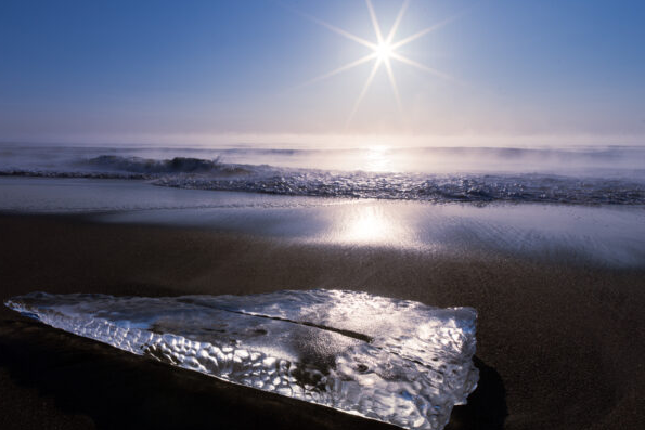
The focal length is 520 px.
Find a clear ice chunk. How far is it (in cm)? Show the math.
Position in the image: (295, 344)
Edge pixels: (5, 302), (477, 370)
Apparent span = √((477 − 5)² + (370 − 302)²) = 477 px
Actual span ≈ 65.0 cm
Depth = focal length × actual span ÷ apparent span = 520 × 65.0 ÷ 477 = 70.9 cm
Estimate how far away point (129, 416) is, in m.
0.616
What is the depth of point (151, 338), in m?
0.722
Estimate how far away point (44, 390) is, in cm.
66.7
